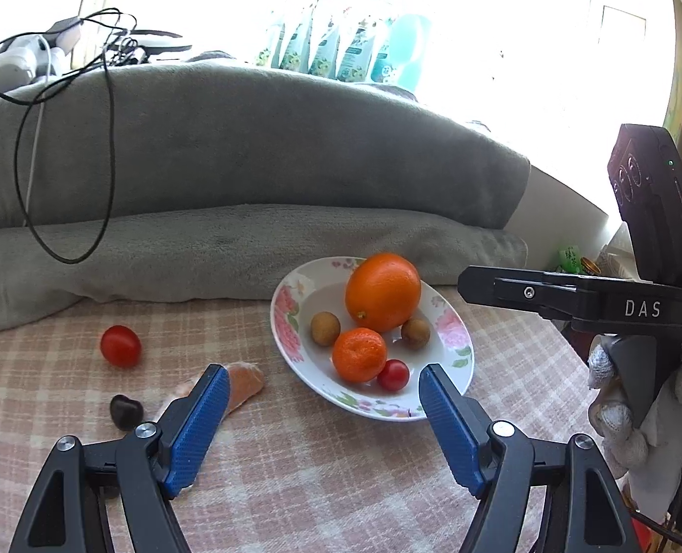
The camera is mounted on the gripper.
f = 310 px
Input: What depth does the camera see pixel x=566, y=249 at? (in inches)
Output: 24.2 inches
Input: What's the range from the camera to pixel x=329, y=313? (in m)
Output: 0.247 meters
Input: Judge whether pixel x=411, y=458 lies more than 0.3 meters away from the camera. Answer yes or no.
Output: No
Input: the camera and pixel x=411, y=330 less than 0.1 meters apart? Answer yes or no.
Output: No
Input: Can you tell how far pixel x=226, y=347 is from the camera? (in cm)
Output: 22.4 centimeters
